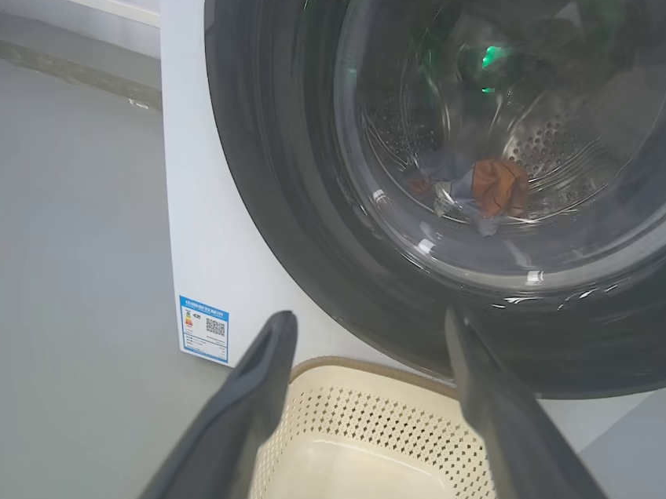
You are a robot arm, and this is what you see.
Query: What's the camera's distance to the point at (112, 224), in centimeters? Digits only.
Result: 77.2
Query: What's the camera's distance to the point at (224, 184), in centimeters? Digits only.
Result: 38.3
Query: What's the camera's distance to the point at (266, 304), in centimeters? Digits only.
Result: 46.0
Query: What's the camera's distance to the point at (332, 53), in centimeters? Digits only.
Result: 30.3
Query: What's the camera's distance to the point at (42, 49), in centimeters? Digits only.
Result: 106.9
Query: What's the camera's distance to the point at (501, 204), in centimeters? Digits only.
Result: 38.5
